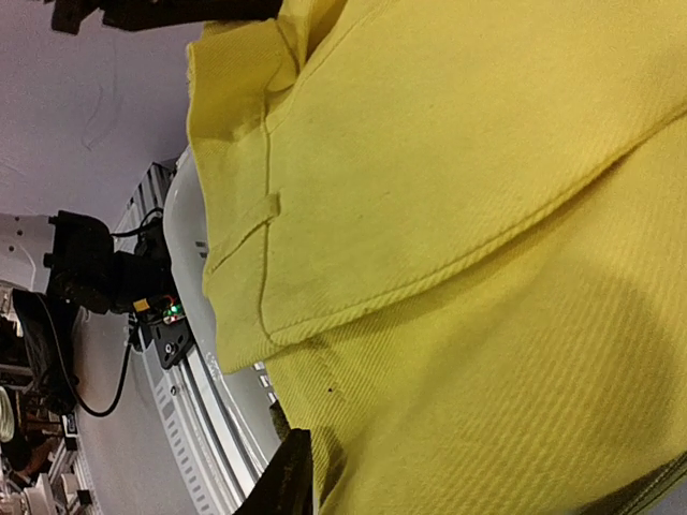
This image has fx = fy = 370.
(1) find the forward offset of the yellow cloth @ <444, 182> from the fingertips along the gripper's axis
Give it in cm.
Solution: 2.8 cm
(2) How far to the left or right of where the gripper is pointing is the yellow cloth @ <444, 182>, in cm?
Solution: Right: 2.4 cm
